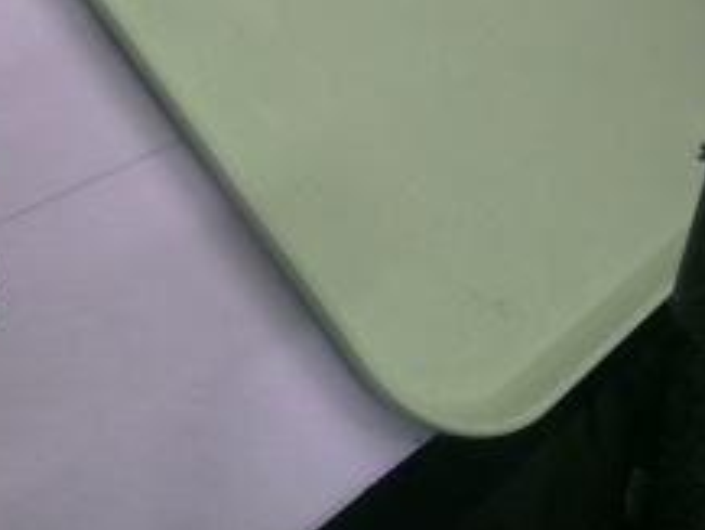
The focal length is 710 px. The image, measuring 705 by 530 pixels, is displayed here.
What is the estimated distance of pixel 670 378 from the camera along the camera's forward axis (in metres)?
0.282

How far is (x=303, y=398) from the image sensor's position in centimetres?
18.1

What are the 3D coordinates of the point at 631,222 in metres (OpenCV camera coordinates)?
(0.090, -0.014, 0.239)

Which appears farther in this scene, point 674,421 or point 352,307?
point 674,421

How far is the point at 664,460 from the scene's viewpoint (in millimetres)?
265

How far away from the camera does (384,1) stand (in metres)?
0.241

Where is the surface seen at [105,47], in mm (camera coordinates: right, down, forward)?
(-74, -65, 201)

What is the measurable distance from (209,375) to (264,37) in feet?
0.358

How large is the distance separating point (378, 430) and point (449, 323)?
0.037 m

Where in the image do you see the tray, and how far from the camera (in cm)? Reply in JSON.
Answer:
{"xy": [501, 47], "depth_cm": 25.1}

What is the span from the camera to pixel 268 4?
0.223 meters

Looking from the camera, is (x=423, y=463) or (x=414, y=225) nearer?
(x=414, y=225)

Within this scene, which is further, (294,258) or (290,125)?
(290,125)

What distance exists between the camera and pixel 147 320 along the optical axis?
0.174 meters

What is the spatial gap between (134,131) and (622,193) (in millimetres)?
159

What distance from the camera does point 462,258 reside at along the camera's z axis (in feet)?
0.690

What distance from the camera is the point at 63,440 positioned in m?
0.156

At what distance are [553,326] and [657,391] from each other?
0.095 m
